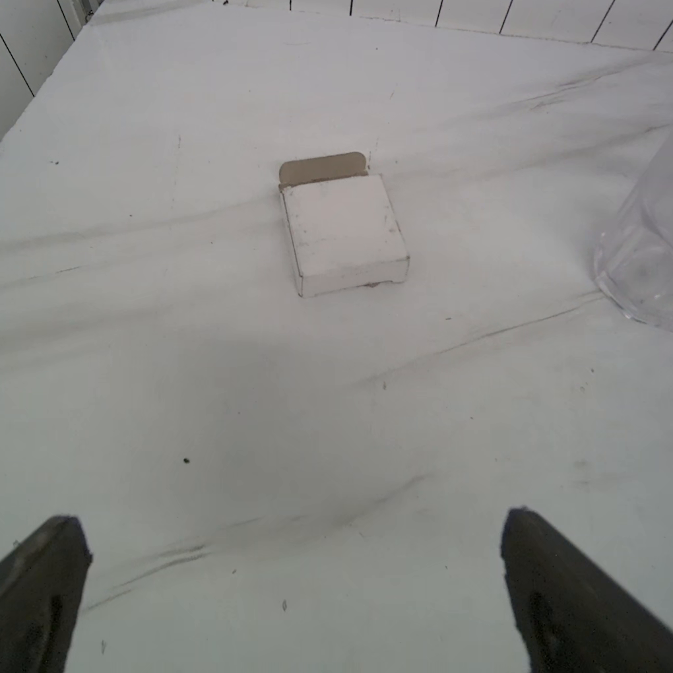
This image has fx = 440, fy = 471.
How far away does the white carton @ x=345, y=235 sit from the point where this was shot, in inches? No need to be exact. It's roughly 9 in from the lens.
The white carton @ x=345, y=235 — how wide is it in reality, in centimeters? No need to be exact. Something like 6 cm.
